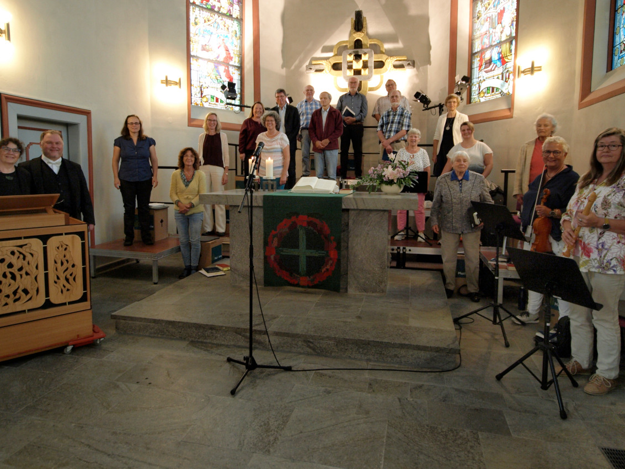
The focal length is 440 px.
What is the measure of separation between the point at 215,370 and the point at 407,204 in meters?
2.16

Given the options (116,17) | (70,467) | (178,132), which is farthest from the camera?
(178,132)

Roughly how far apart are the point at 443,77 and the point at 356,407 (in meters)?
8.07

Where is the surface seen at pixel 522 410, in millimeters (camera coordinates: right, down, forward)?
(1256, 1053, 2646)

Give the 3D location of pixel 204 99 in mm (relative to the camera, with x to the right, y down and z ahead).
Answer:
(-2192, -2749, 9023)

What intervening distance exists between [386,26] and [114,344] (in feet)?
28.5

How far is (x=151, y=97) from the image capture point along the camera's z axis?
7.74 meters

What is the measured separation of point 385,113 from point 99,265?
16.1 ft

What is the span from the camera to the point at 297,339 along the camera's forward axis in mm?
3434

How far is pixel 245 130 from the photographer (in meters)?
6.56

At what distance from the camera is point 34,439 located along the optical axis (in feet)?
7.67

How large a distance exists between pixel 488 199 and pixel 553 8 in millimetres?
4155

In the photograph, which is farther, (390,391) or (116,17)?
(116,17)

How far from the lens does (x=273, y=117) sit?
17.8 feet

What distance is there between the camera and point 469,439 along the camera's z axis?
234 centimetres

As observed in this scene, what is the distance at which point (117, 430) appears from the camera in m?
2.42

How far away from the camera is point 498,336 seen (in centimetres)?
391

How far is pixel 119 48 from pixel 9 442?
20.2 ft

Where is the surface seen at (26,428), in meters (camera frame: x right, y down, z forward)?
(-1.58, 1.07, 2.44)

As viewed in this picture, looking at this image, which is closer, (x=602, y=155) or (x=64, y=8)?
(x=602, y=155)

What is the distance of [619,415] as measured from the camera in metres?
2.62

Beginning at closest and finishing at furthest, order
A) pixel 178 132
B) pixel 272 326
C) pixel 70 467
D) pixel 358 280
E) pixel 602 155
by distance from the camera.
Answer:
pixel 70 467 → pixel 602 155 → pixel 272 326 → pixel 358 280 → pixel 178 132

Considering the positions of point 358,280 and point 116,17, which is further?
point 116,17
